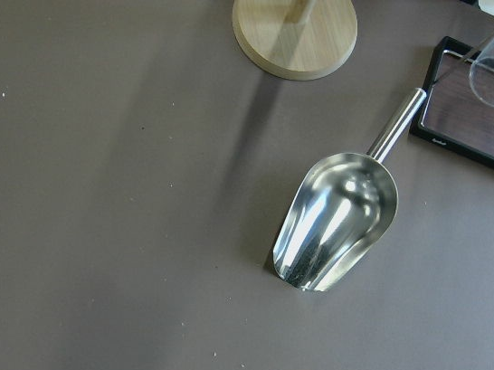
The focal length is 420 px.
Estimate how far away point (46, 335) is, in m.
0.392
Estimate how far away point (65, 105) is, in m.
0.446
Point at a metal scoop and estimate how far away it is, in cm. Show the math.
Pixel: (345, 203)
Edges: (324, 158), (391, 220)
Apparent span = √((391 − 324)² + (220 − 158)²) = 91 px
Physical span ≈ 9.0 cm
Distance from the camera = focal length × physical span ÷ apparent span = 420 × 9.0 ÷ 91 = 41.5 cm
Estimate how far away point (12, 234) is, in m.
0.409
